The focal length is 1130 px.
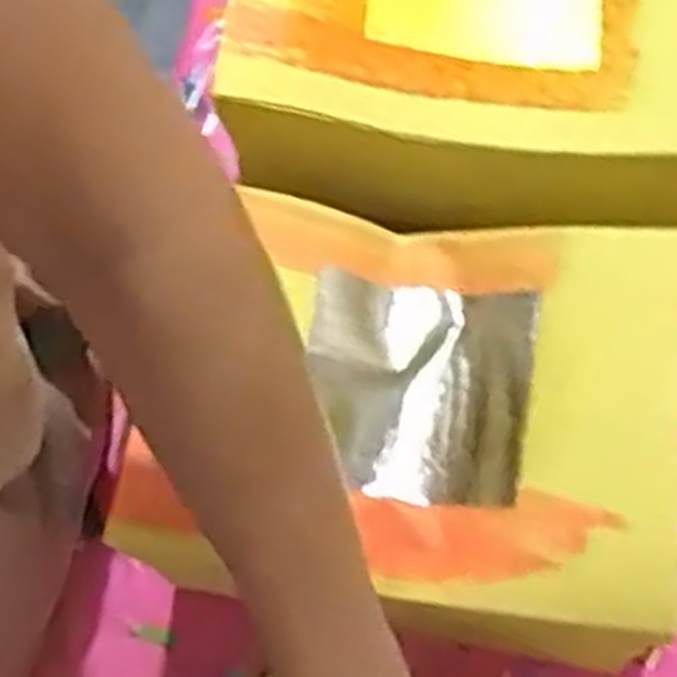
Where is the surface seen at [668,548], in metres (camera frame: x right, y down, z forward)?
(0.123, 0.078, 0.421)

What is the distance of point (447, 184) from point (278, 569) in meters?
0.200

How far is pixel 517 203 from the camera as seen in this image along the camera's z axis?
484mm

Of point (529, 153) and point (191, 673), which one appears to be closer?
point (529, 153)

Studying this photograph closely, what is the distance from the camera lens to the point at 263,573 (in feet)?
1.192

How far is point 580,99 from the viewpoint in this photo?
0.482 m

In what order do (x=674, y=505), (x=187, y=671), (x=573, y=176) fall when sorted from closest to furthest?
1. (x=674, y=505)
2. (x=573, y=176)
3. (x=187, y=671)

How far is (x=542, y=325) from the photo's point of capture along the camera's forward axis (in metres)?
0.470

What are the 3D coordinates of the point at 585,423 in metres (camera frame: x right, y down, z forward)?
(0.098, 0.034, 0.450)

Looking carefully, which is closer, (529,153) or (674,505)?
(674,505)

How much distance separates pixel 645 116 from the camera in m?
0.472

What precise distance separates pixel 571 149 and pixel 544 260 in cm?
4.9

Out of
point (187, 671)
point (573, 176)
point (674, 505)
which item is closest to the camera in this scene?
point (674, 505)

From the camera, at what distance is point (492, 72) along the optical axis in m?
0.486

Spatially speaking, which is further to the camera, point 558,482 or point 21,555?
point 21,555

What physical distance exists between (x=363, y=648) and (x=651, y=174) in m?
0.225

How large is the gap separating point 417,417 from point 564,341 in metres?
0.069

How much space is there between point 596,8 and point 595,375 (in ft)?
0.542

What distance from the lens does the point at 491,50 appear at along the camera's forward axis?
1.609 feet

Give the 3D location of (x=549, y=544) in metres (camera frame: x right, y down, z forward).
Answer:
(0.081, 0.078, 0.434)

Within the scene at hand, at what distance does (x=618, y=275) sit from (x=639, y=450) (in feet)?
0.244

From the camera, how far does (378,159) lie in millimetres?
487

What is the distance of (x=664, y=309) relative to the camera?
1.496 feet
